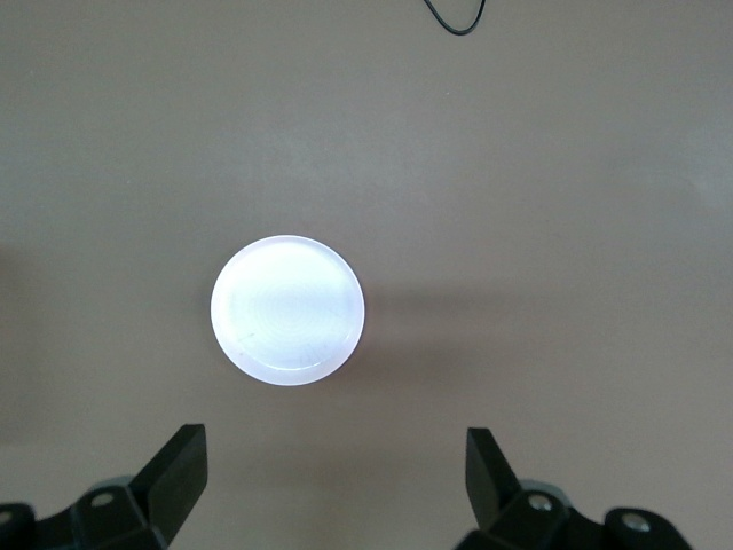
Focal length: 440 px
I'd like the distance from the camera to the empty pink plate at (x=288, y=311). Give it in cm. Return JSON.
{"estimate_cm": 54.9}
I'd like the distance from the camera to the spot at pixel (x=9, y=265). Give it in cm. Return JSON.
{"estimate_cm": 53.7}
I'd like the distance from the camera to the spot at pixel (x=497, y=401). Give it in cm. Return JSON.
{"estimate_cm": 57.2}
